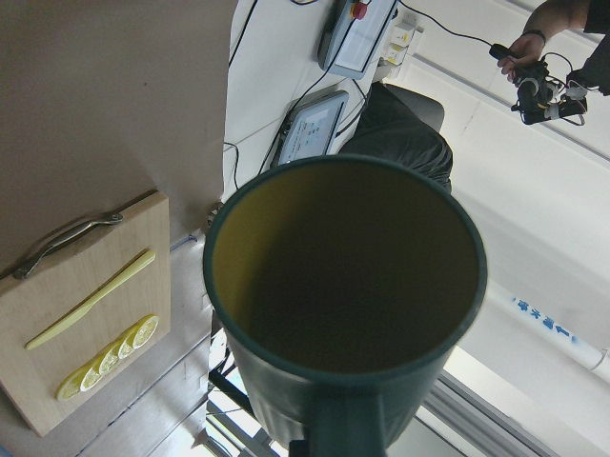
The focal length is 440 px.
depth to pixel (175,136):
0.504 m
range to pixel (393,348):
0.165 m
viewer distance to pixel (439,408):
0.572 m
